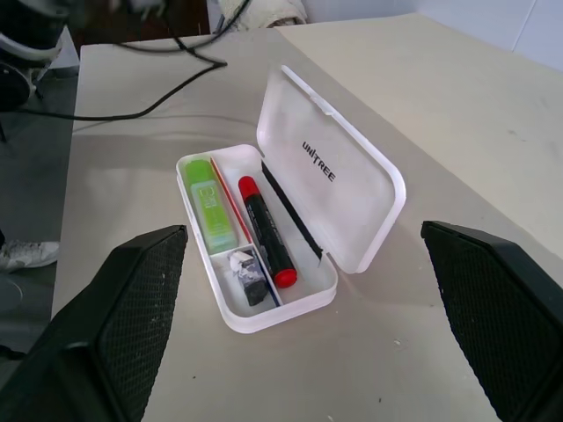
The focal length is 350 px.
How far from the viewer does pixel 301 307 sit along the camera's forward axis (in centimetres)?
23.6

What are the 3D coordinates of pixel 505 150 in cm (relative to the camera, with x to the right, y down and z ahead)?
(26.4, -6.9, 39.8)

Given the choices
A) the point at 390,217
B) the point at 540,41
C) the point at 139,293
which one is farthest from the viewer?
the point at 540,41

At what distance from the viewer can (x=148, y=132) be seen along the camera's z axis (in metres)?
0.401

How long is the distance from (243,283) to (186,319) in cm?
4.5

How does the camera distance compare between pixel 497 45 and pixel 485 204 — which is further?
pixel 497 45

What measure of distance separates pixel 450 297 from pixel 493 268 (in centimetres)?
1.8

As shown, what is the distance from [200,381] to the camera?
208mm

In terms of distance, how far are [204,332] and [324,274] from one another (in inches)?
3.83

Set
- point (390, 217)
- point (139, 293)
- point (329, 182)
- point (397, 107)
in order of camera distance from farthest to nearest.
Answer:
point (397, 107)
point (329, 182)
point (390, 217)
point (139, 293)

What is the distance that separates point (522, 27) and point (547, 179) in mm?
408

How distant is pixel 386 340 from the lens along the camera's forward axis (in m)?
0.227

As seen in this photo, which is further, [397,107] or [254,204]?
[397,107]

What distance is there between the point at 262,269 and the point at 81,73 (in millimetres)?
449

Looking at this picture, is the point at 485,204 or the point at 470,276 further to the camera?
the point at 485,204

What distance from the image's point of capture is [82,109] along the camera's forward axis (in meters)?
0.434

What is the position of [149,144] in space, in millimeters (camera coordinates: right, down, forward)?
(-143, -73, 385)

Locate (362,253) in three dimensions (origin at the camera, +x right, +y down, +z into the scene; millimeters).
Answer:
(57, 29, 230)

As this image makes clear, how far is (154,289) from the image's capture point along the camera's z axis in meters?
0.077

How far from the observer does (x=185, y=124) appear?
1.363 ft

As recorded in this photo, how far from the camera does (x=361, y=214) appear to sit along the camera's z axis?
233mm

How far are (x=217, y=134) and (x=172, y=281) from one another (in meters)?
0.335

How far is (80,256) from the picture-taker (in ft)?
0.896
